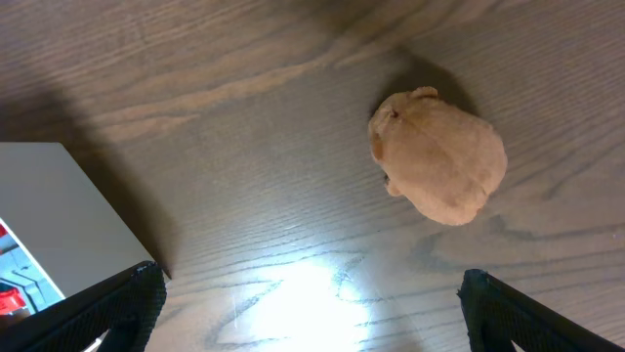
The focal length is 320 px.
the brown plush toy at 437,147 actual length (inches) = 4
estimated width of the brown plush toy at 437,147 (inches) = 3
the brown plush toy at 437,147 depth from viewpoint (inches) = 9
